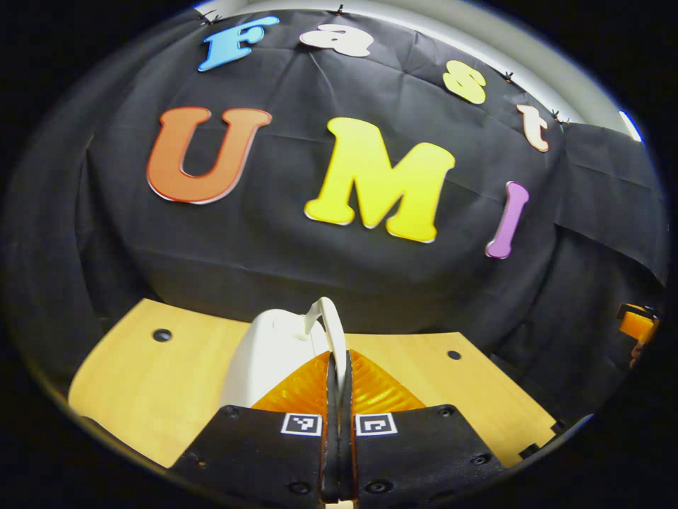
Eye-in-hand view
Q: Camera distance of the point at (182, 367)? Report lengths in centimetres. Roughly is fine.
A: about 32 centimetres
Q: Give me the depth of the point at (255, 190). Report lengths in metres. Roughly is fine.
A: about 0.47 metres
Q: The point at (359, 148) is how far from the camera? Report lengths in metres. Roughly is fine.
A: about 0.48 metres
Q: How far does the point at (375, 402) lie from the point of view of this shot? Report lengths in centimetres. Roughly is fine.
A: about 8 centimetres
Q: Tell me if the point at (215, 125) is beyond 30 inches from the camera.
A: no
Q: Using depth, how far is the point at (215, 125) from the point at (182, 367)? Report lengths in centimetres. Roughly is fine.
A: about 63 centimetres
